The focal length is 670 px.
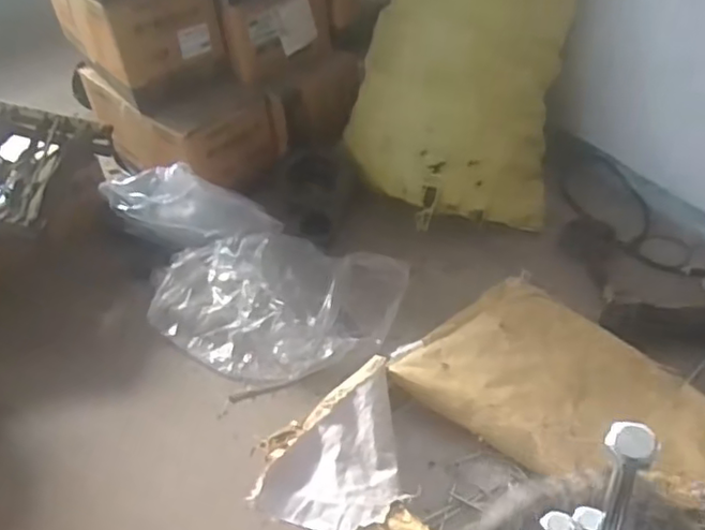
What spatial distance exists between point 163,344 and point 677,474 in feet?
2.481

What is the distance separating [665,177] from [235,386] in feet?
2.688

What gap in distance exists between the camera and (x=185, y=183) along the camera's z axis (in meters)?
1.102

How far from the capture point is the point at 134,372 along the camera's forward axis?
41.33 inches

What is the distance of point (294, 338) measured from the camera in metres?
1.036

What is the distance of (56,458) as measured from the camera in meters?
0.952

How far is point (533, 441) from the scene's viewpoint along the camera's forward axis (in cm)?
85.8

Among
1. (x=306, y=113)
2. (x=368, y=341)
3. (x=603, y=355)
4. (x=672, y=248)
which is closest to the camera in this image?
(x=603, y=355)

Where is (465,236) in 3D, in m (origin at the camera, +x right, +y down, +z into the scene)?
(0.202, -0.049, 1.221)

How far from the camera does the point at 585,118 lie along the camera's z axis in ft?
4.165

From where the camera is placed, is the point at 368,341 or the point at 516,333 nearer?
the point at 516,333

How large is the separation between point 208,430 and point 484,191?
2.027ft

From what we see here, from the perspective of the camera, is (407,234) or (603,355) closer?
(603,355)

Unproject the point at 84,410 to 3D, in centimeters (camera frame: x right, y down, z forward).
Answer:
(-41.7, 22.5, 100.5)

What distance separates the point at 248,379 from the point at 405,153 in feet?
1.593

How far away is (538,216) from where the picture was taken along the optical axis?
4.021 ft

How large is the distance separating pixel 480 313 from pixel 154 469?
0.534m

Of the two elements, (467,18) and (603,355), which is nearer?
(603,355)

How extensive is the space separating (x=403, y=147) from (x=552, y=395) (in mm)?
517

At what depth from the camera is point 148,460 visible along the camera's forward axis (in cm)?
95.0

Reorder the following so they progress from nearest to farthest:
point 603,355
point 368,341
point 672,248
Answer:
point 603,355 < point 368,341 < point 672,248

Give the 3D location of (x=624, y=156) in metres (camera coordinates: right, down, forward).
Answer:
(0.487, -0.193, 1.247)

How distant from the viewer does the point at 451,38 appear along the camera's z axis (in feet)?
3.666
